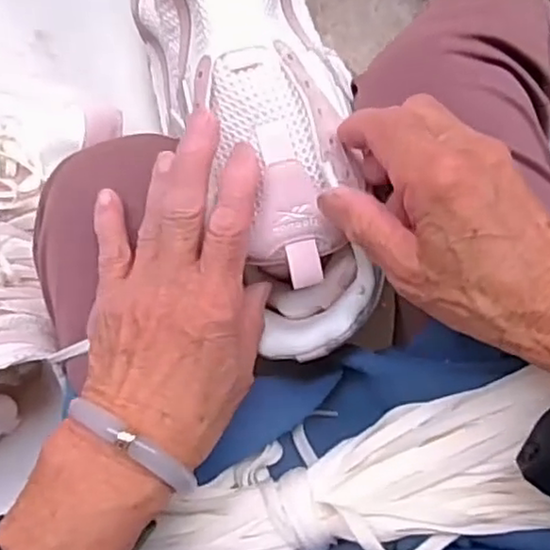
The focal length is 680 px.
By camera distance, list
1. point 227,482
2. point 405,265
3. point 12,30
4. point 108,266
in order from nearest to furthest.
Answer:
point 405,265
point 108,266
point 227,482
point 12,30

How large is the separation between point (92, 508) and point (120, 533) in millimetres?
15

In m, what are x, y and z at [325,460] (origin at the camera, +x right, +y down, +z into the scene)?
(0.027, 0.097, 0.353)

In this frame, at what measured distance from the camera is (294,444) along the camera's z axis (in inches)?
15.10

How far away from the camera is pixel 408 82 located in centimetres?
35.8

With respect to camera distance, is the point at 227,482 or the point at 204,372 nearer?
the point at 204,372

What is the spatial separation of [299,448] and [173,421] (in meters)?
0.114

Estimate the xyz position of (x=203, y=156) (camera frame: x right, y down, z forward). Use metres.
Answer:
(-0.033, -0.055, 0.315)

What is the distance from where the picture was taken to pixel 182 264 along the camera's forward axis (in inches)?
12.12

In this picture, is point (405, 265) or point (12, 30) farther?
point (12, 30)

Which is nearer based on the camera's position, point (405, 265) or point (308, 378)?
point (405, 265)

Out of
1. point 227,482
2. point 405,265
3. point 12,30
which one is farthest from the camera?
point 12,30

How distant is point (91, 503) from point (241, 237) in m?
0.129

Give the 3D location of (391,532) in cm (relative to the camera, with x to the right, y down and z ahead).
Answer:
(5.6, 12.2, 32.2)

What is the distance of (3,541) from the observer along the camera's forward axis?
27.5 cm

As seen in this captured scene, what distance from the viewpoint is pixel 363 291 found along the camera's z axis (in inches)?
13.96

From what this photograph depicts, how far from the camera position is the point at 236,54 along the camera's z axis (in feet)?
1.083

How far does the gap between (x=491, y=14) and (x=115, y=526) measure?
0.346 metres

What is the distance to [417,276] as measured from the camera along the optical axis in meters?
0.278

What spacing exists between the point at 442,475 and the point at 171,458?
0.134 meters

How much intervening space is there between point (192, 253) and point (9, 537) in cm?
13.9

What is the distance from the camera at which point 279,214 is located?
0.330 metres

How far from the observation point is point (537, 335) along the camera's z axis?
0.845 ft
